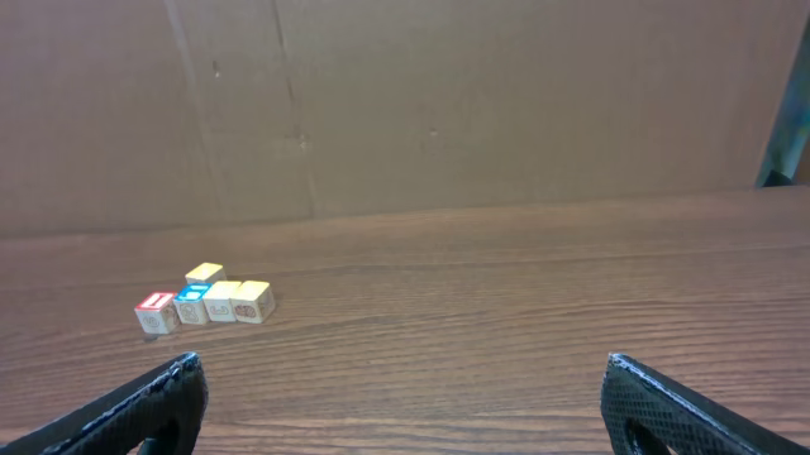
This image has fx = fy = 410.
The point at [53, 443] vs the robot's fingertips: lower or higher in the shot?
Lower.

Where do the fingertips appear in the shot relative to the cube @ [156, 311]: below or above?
Below.

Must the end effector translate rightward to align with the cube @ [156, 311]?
No.

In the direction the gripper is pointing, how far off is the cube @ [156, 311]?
About 25.9 centimeters.

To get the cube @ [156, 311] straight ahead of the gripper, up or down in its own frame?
Down.

